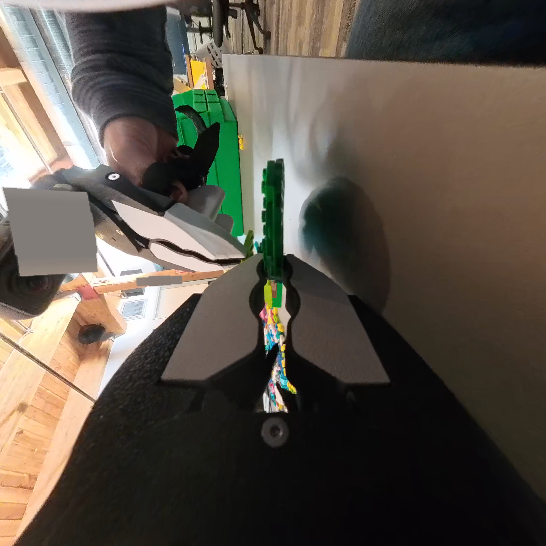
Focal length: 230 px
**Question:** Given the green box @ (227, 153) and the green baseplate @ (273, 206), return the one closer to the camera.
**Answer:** The green baseplate

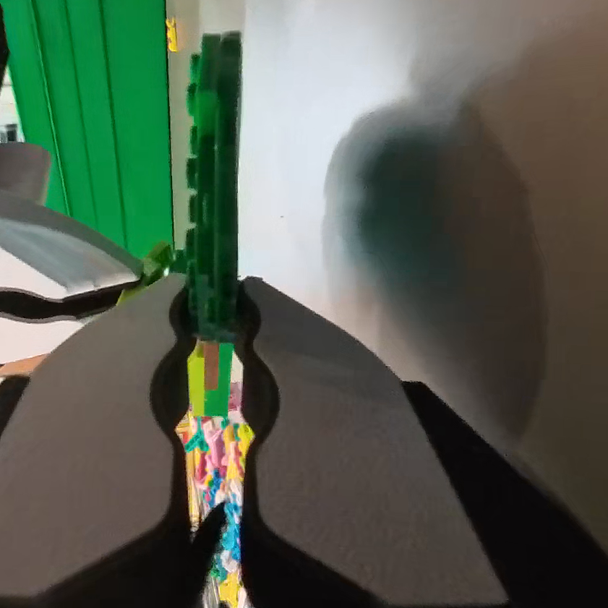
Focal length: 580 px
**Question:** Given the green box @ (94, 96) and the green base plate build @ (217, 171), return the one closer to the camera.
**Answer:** The green base plate build

